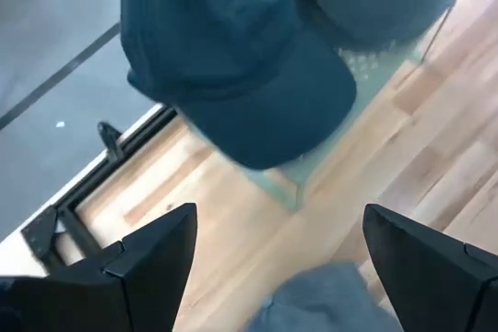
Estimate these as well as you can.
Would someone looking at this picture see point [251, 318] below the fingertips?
Yes.

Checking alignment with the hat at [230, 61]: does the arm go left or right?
Left, judging by the image.

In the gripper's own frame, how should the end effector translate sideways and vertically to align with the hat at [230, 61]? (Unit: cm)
Shift 2.8 centimeters to the left and 5.4 centimeters up.

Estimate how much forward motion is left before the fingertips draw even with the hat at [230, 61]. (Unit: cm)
Approx. 16.1 centimeters.

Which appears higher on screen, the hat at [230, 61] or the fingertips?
The hat at [230, 61] is higher in the shot.

